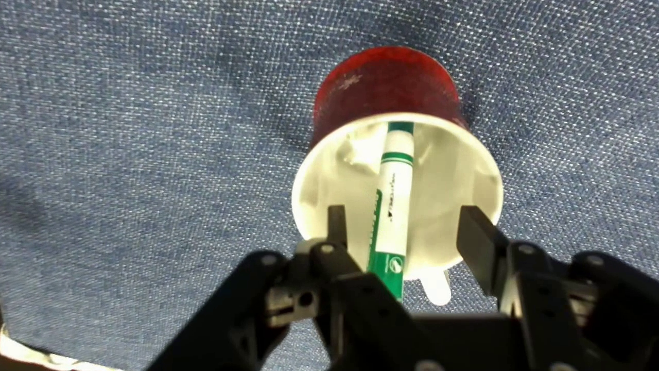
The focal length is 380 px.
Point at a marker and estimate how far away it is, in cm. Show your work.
Position in the image: (387, 250)
Edges: (375, 208), (408, 211)
Span in pixels = sqrt((408 - 375)^2 + (211 - 208)^2) = 33 px
True span ≈ 1.5 cm
Depth = focal length * true span / span in pixels = 380 * 1.5 / 33 = 17.3 cm
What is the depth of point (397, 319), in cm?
8.5
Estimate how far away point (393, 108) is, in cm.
14.7
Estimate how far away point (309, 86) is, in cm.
22.6
